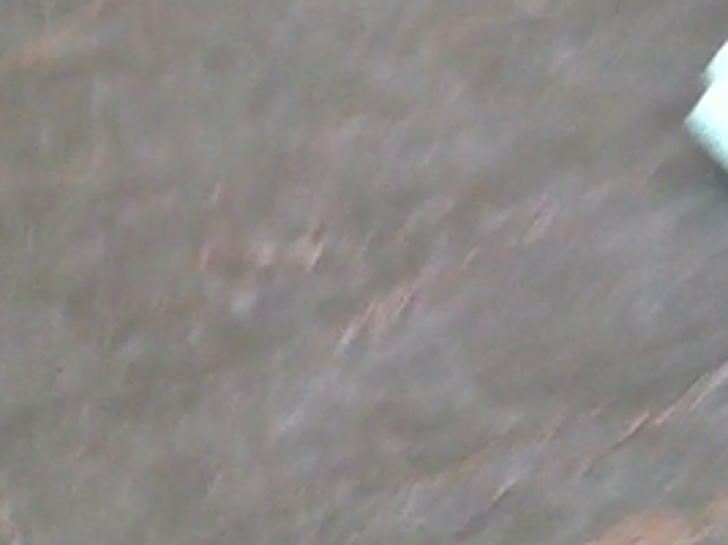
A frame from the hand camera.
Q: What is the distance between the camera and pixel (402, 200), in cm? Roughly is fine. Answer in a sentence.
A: I'd say 32 centimetres.
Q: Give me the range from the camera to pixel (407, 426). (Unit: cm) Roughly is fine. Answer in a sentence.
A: It's roughly 27 centimetres from the lens.
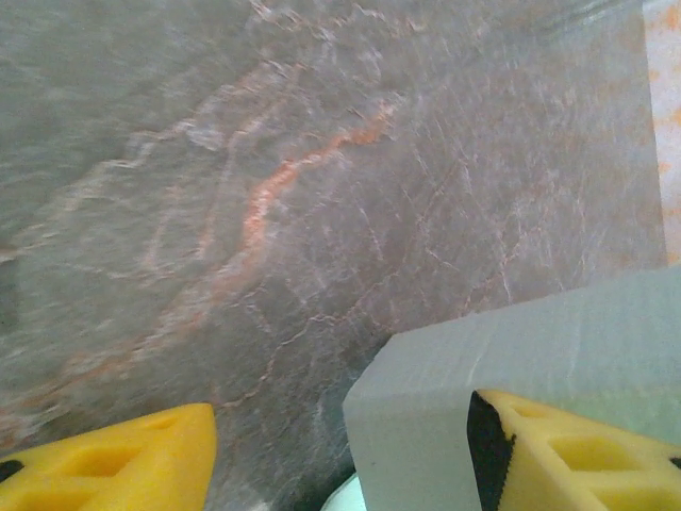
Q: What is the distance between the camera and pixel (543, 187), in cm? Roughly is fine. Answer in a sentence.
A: I'd say 28 centimetres.
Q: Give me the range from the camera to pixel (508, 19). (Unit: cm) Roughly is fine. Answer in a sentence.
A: It's roughly 25 centimetres from the lens.
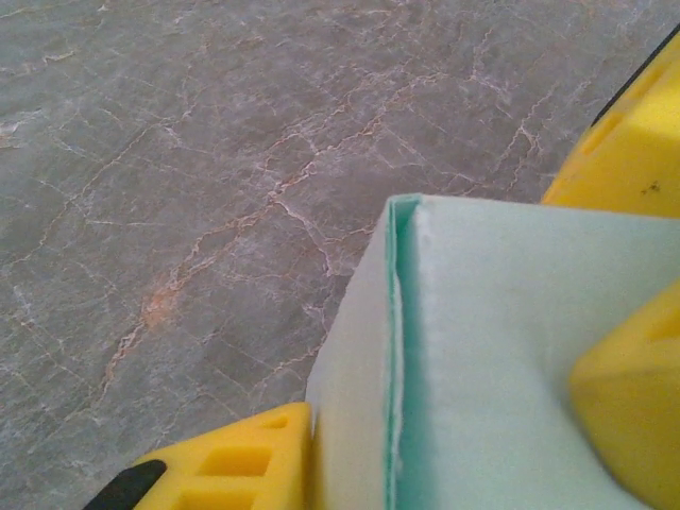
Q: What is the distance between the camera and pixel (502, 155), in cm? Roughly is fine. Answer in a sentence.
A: I'd say 21 centimetres.
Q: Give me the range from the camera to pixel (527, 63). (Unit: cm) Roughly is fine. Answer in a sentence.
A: It's roughly 26 centimetres from the lens.
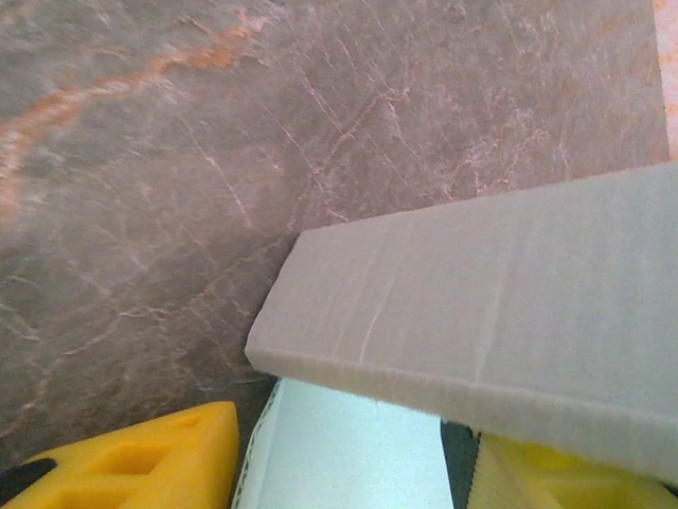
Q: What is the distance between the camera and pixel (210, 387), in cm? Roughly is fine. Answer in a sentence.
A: I'd say 11 centimetres.
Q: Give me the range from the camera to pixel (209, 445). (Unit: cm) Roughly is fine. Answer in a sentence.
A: It's roughly 8 centimetres from the lens.
